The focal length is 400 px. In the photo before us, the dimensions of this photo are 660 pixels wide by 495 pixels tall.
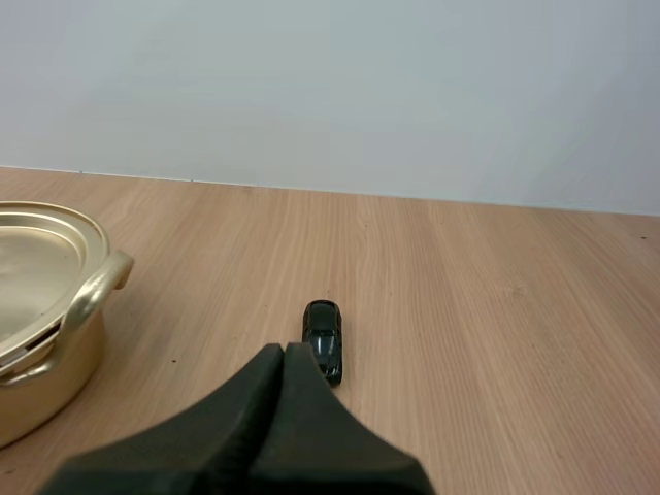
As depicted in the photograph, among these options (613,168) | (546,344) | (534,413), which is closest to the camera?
(534,413)

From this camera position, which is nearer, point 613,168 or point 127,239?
point 127,239

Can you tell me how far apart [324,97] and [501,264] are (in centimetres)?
24.9

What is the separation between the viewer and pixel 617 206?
487 millimetres

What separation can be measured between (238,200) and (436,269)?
233mm

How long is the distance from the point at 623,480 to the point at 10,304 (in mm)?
354

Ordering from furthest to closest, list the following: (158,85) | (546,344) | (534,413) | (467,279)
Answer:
(158,85), (467,279), (546,344), (534,413)

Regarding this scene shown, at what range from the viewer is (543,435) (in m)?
0.241

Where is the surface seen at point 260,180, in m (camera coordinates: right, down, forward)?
(-0.087, -0.086, 0.484)

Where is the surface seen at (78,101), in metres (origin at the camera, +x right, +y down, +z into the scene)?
(-0.279, -0.166, 0.436)

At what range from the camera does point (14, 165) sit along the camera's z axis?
0.486 metres

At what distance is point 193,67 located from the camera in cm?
41.1

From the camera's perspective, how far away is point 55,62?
1.353 ft

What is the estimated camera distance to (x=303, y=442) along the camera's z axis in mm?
61

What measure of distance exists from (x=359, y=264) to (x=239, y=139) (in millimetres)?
208

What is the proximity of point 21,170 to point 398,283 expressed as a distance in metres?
0.476

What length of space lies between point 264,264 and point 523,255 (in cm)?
25.5

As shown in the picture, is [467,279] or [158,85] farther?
[158,85]

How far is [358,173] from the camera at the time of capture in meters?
0.473

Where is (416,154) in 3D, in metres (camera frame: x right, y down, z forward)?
(0.095, -0.111, 0.455)

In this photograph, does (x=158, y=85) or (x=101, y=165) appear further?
(x=101, y=165)

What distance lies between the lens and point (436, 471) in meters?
0.220

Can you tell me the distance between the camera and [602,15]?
14.60 inches
